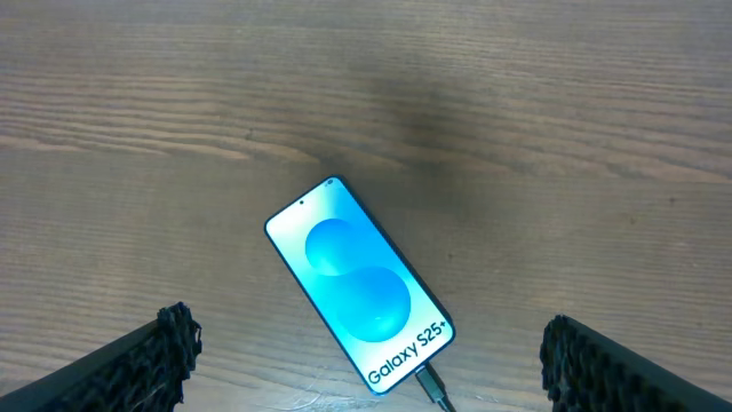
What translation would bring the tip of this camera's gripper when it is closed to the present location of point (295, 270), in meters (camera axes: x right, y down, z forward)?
(-0.054, 0.015, 0.187)

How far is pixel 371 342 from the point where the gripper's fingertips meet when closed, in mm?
181

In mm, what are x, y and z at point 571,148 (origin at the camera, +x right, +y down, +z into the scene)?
(171, -49, 311)

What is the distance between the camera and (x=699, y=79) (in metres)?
0.325

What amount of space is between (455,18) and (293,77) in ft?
0.543

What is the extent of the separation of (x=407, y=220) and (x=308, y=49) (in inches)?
7.52

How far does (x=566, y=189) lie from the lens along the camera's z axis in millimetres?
301

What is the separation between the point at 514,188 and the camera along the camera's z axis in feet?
0.995

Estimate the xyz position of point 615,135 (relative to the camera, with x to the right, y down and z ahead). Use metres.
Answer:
(0.210, -0.060, 0.313)

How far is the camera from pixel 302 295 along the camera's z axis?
0.936ft

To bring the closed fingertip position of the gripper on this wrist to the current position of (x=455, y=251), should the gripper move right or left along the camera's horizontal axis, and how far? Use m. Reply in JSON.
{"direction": "right", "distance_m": 0.069}

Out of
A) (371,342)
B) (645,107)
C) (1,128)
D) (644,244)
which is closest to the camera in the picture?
(371,342)

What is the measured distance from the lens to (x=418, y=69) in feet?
1.118

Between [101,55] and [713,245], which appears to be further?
[101,55]

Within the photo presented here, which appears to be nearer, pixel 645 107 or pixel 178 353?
pixel 178 353

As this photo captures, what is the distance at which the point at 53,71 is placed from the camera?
1.181 feet

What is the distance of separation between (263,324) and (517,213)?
216mm

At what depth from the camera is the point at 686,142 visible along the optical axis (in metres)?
0.308

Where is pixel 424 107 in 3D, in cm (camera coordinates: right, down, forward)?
(5.0, -8.8, 32.9)

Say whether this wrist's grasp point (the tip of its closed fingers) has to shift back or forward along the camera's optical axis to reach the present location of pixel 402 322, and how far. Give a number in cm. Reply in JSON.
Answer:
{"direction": "forward", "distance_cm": 17.1}

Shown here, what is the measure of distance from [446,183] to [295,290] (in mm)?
148

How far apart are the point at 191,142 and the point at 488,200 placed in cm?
26.2

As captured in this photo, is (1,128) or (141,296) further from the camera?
(1,128)

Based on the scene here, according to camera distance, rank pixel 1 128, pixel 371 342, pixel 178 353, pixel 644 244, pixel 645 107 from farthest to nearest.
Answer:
pixel 1 128
pixel 645 107
pixel 644 244
pixel 371 342
pixel 178 353

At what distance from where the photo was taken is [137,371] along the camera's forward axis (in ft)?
0.254

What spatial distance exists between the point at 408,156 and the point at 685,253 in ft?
0.741

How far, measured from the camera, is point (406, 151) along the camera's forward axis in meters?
0.317
